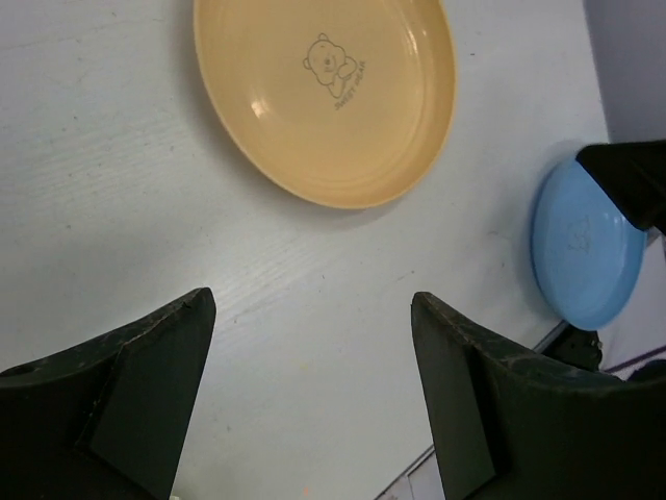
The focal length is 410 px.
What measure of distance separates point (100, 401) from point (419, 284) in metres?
0.295

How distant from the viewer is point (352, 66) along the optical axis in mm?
298

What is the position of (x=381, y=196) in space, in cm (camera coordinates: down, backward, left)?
(-4.3, -30.4, -4.2)

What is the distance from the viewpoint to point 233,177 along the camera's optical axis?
10.36 inches

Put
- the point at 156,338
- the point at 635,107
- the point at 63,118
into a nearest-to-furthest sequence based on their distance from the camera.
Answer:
the point at 156,338, the point at 63,118, the point at 635,107

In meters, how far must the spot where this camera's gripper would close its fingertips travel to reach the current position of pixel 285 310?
0.142

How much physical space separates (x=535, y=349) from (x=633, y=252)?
17.8 centimetres

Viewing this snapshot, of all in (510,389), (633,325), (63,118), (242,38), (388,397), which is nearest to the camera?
(510,389)

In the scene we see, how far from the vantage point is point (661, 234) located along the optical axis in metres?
0.555

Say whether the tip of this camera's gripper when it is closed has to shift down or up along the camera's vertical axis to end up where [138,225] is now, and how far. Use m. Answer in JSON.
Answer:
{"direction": "up", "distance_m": 0.033}

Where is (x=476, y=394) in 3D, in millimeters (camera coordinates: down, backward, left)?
(29, -84, -31)

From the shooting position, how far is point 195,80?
24.7cm

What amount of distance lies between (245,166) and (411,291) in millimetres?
171

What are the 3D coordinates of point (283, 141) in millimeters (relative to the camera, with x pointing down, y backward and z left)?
(-76, -275, 28)

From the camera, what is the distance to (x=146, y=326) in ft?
0.344

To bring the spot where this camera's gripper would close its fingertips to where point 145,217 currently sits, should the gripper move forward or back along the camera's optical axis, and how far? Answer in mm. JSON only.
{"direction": "forward", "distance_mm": 90}

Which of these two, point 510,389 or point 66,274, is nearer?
point 510,389

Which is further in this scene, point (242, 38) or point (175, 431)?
point (242, 38)

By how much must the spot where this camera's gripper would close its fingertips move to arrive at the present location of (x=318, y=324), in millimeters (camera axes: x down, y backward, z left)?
(35, -152, -1)

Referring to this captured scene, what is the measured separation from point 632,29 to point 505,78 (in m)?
0.216

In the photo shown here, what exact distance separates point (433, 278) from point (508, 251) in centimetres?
10.1

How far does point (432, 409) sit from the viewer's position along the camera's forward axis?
0.392 ft

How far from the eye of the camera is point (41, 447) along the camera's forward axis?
0.206ft

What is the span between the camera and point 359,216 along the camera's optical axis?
31.2 cm

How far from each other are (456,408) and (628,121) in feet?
1.878

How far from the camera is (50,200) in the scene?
0.708 ft
